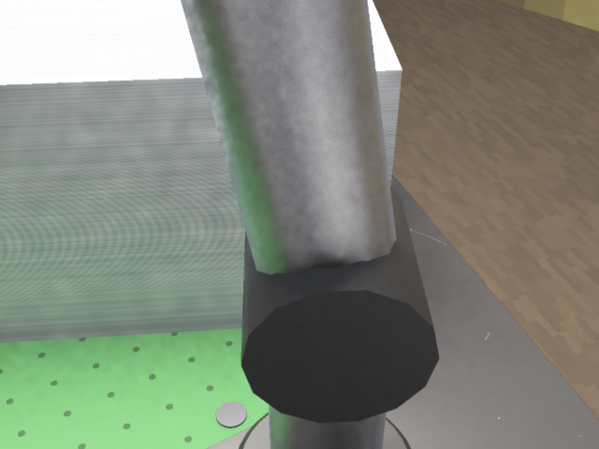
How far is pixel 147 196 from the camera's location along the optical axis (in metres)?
0.49

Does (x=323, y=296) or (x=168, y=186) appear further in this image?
(x=168, y=186)

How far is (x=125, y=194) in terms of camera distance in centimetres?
49.3

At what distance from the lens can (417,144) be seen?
2.36 m

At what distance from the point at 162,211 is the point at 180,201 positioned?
1.5 centimetres

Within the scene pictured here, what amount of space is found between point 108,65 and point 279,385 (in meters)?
0.48

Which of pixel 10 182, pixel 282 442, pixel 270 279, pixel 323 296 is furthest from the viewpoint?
pixel 10 182

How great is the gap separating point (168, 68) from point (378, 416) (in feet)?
1.48

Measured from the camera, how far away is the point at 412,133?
2.41 m

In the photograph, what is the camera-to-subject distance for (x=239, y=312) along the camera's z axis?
570 millimetres

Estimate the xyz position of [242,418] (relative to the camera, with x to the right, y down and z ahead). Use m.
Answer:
(-0.040, 0.136, 0.510)

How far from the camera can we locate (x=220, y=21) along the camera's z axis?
239 mm

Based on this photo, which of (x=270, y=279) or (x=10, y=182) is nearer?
(x=270, y=279)

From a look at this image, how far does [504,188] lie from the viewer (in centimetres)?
216.2

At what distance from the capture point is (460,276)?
2.067ft

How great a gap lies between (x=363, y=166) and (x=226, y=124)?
0.06 m

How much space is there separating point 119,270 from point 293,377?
25.1 cm

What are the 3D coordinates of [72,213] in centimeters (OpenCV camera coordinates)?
(-15.5, -0.7, 49.9)

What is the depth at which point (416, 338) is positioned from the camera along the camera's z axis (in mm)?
308

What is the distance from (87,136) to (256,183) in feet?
0.72

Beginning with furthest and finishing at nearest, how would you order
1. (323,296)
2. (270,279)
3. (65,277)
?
(65,277) → (270,279) → (323,296)

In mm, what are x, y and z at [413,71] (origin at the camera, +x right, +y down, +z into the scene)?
(432, -581, 2768)
